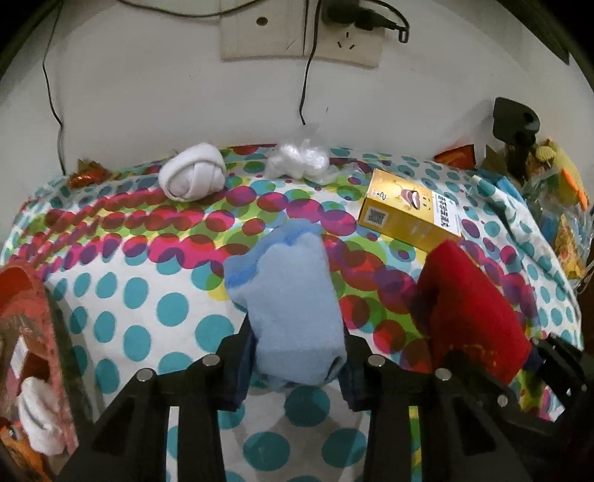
(1) I want the one farther from the camera, point (151,220) or point (430,135). Tell me briefly.
Solution: Point (430,135) is farther.
(2) Distance of point (156,324) from the lens? Tell me briefly.
Solution: I'd estimate 121 millimetres.
(3) I want the one farther from the camera, point (203,221) or point (458,143). Tell me briefly.
Solution: Point (458,143) is the more distant one.
(4) Give me the depth of point (318,70). Tell me briefly.
Solution: Around 181 millimetres.
